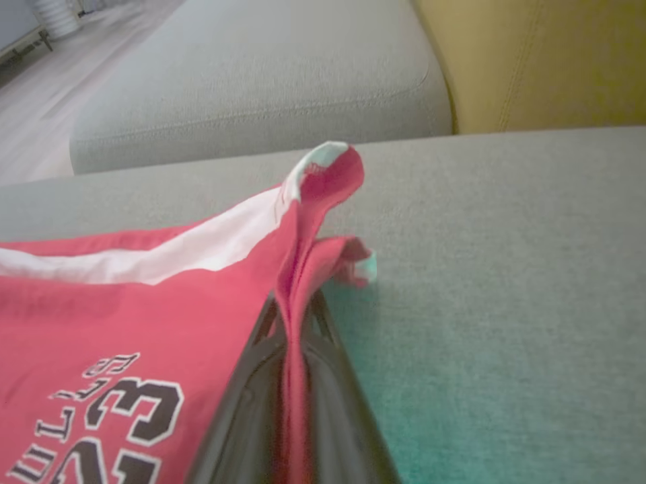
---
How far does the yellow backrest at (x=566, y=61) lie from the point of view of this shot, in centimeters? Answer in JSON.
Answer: {"estimate_cm": 31.5}
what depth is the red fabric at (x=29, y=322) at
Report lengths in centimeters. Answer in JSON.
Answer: {"estimate_cm": 15.4}
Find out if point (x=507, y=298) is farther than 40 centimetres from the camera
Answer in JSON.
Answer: {"estimate": false}
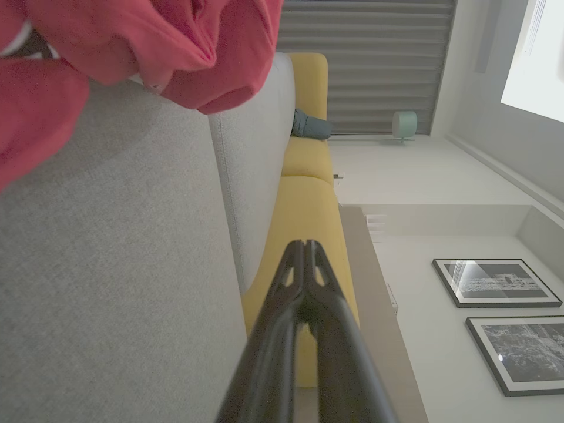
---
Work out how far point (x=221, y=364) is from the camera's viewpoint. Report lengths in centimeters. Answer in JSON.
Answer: {"estimate_cm": 38.7}
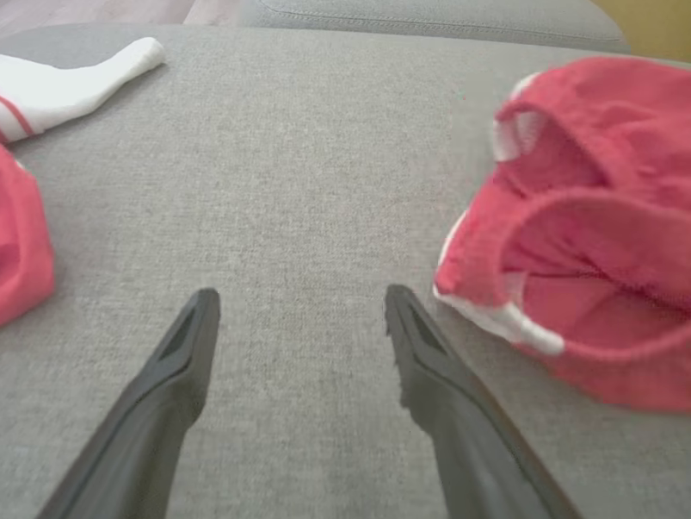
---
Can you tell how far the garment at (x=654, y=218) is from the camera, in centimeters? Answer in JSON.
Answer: {"estimate_cm": 13.9}
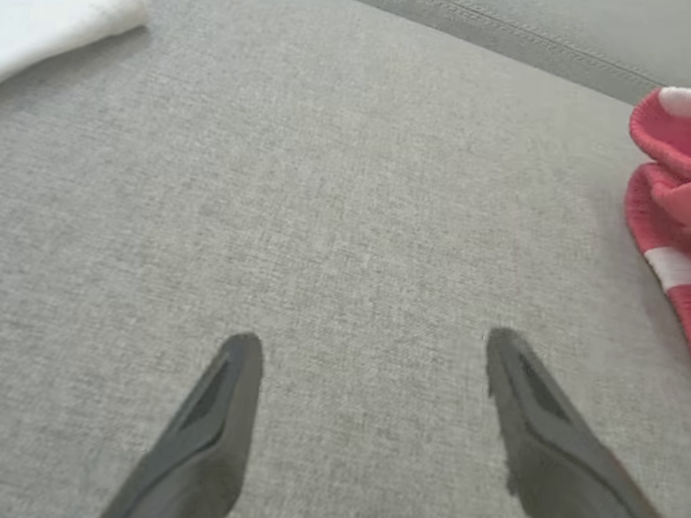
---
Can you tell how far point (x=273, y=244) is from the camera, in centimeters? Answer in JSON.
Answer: {"estimate_cm": 16.4}
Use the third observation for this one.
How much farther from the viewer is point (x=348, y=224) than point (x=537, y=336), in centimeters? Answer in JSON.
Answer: {"estimate_cm": 5.5}
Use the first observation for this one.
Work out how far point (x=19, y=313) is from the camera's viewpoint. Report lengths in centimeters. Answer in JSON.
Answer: {"estimate_cm": 15.7}
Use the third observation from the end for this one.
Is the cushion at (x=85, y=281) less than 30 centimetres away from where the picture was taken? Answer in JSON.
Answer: {"estimate": true}
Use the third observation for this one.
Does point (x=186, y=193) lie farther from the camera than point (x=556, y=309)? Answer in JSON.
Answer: {"estimate": true}
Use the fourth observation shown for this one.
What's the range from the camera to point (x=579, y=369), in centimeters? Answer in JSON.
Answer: {"estimate_cm": 16.2}
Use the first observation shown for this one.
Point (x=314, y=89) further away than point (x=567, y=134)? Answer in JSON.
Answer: {"estimate": true}
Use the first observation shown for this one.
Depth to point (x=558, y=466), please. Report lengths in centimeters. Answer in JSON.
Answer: {"estimate_cm": 10.9}
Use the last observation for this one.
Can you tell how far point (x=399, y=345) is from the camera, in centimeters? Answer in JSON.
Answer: {"estimate_cm": 15.1}
